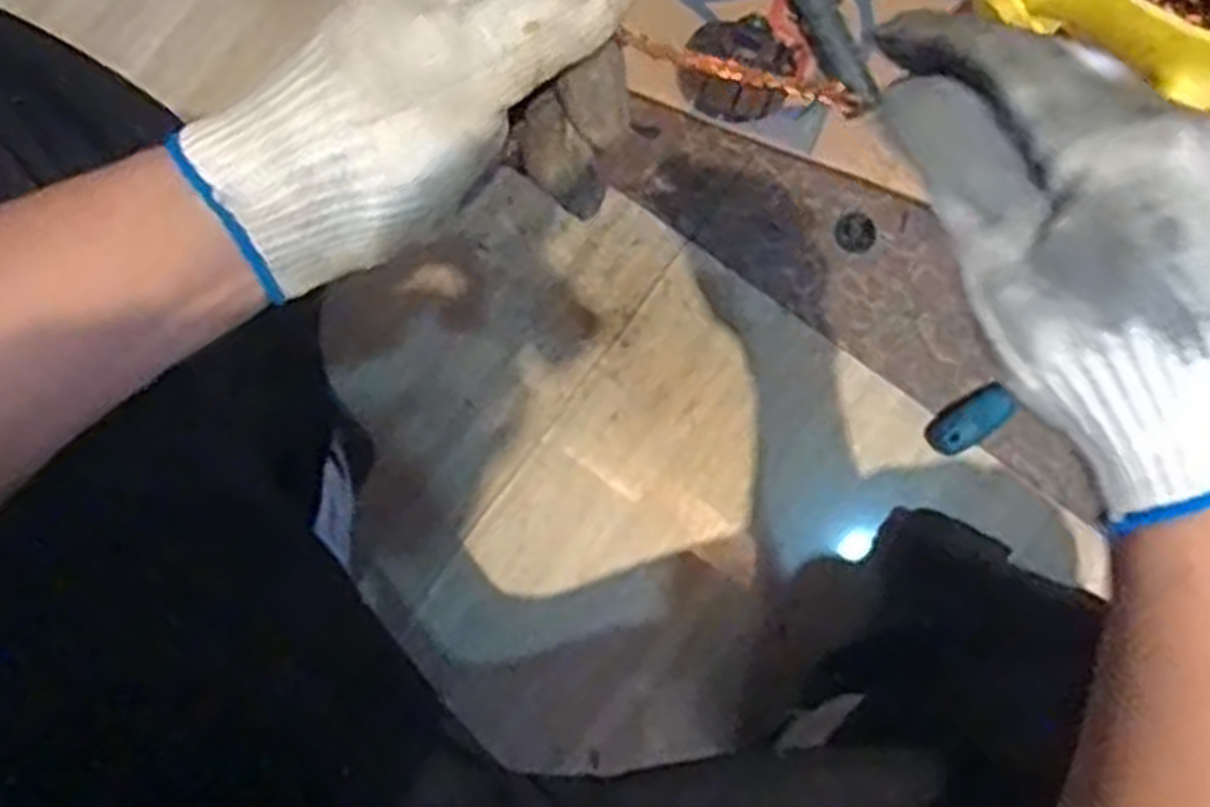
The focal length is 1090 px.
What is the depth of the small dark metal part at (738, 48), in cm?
79.7
